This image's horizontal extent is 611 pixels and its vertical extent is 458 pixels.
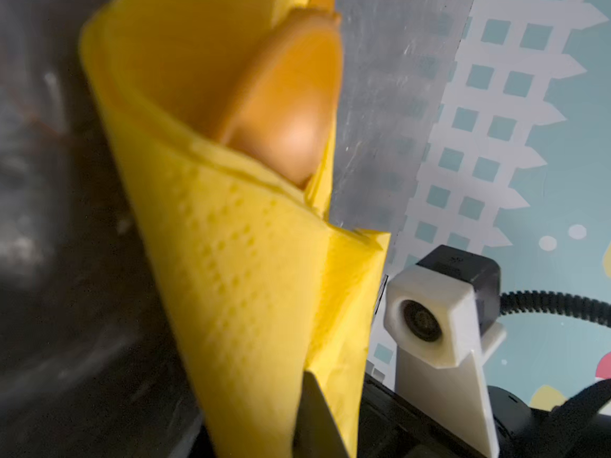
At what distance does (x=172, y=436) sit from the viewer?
0.304 ft

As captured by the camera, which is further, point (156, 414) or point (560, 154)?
point (560, 154)

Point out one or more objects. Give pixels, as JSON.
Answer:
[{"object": "round-bowled orange plastic spoon", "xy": [286, 104]}]

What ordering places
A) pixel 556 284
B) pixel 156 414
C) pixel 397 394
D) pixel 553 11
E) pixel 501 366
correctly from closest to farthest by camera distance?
pixel 156 414
pixel 397 394
pixel 553 11
pixel 556 284
pixel 501 366

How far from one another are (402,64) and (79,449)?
0.667ft

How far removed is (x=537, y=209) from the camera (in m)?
0.559

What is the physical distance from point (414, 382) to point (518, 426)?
3.10 inches

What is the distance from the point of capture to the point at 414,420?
0.193m

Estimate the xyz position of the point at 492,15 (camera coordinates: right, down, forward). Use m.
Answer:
(0.266, -0.290, 0.519)

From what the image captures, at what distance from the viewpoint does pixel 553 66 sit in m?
0.509

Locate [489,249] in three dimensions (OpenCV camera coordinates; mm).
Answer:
(282, 25, 596)

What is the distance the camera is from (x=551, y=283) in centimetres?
57.7

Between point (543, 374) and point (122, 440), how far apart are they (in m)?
0.689

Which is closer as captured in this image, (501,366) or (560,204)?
(560,204)

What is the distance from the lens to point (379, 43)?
0.143 meters

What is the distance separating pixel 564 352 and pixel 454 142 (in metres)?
0.332

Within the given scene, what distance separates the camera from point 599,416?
20.6 cm

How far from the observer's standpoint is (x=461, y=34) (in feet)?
1.487
